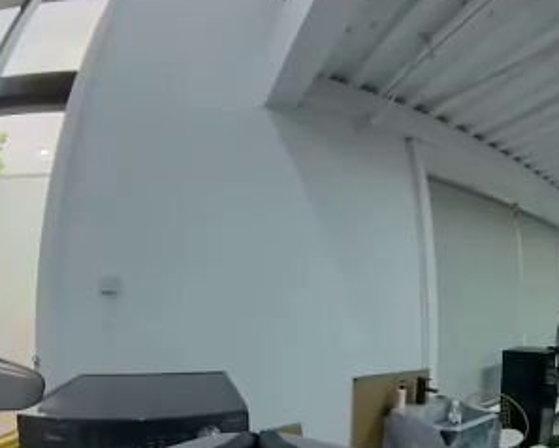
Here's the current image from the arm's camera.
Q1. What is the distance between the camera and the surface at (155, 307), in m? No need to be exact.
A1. 1.3 m

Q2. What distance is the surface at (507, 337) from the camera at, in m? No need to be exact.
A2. 2.4 m

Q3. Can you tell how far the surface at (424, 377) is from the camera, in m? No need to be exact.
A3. 1.6 m

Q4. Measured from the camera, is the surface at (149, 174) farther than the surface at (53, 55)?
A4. nope

